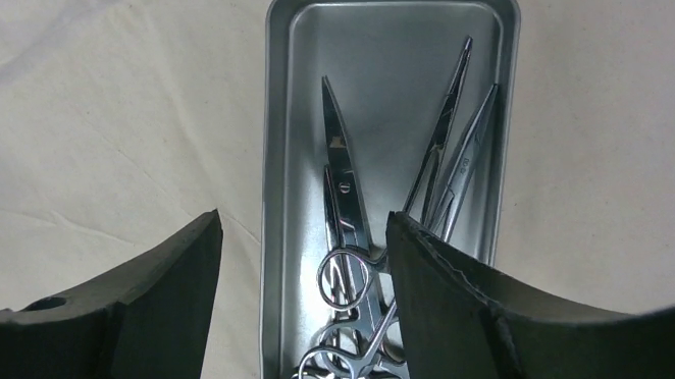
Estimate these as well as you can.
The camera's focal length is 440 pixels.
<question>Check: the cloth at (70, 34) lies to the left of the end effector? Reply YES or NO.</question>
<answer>YES.</answer>
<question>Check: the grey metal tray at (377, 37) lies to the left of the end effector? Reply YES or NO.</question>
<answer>NO.</answer>
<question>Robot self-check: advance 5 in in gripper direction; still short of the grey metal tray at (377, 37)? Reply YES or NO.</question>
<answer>NO.</answer>
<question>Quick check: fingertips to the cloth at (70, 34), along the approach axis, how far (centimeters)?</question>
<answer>10.5 cm.</answer>
